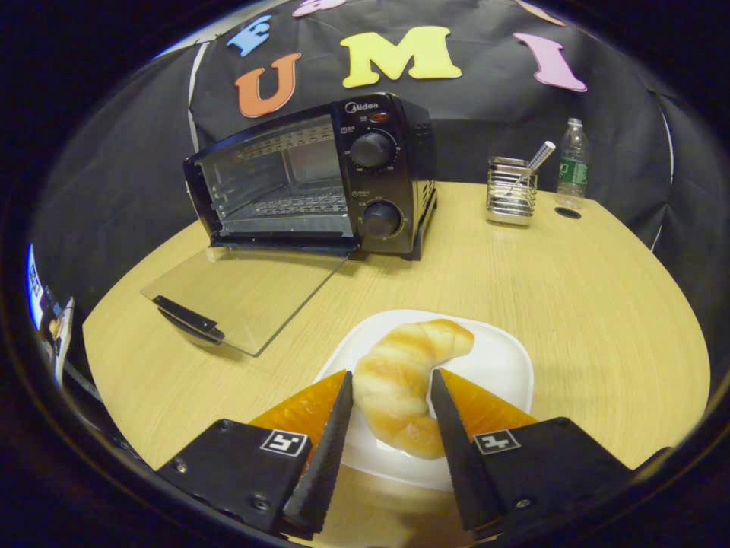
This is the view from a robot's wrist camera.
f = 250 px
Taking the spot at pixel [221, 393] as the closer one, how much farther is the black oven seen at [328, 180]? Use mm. That's about 285 mm.
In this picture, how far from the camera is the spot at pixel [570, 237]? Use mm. Somewhere near 262 mm.
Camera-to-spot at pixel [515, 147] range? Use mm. The spot at pixel [515, 147] sits about 474 mm away.
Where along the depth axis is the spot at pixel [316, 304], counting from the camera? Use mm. Looks like 236 mm.
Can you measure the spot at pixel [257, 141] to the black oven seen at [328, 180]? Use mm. About 169 mm.
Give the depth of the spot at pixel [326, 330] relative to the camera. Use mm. It's roughly 205 mm from the lens.
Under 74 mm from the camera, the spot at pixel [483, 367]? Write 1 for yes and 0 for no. 0
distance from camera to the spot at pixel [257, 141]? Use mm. 321 mm.
